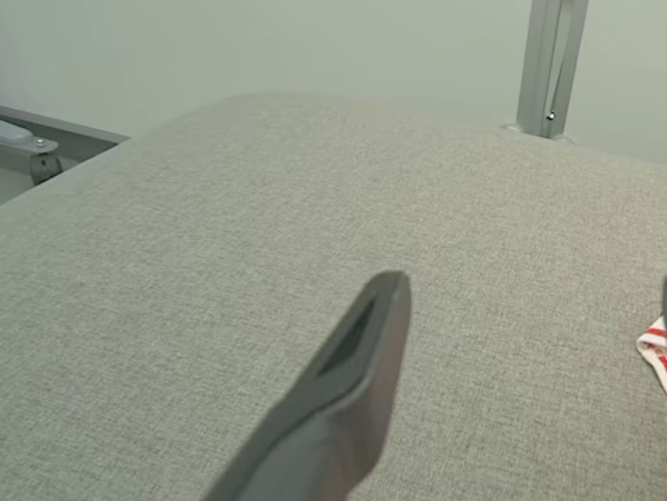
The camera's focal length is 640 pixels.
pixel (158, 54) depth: 0.854 m
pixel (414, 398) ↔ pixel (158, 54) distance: 0.714 m
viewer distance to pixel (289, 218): 0.365 m
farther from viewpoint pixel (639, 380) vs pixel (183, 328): pixel (183, 328)
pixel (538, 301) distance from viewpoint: 0.288 m
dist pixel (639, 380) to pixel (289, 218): 0.205 m
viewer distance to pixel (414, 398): 0.251 m
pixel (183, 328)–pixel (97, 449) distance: 0.062 m
